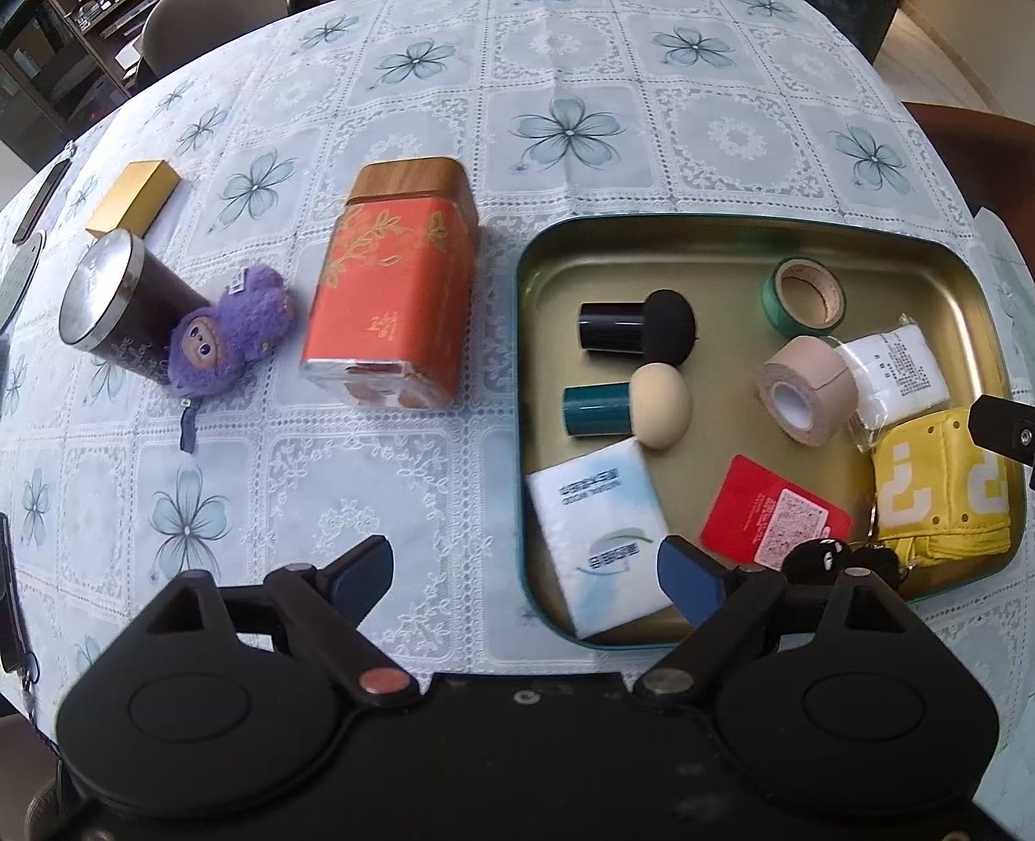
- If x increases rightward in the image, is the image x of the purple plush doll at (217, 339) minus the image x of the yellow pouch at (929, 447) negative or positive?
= negative
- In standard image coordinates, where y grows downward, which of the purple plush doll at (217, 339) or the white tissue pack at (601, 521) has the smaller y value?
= the purple plush doll
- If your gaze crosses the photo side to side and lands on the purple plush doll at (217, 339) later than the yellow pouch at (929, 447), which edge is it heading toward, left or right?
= left
